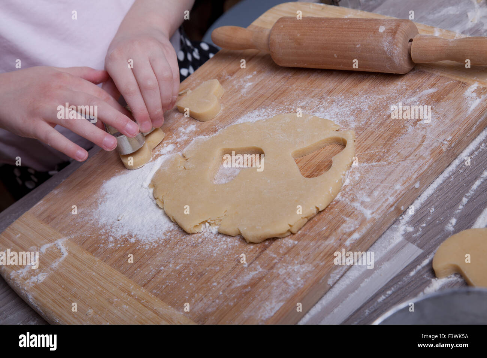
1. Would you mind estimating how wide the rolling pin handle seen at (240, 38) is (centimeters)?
2.3 cm
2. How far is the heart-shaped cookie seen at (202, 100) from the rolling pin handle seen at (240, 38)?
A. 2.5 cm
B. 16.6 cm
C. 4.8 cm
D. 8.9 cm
D
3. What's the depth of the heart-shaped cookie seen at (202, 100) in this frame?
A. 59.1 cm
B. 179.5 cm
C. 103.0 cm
A
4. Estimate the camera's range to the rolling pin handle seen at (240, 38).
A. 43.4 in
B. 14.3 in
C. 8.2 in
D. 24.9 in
D
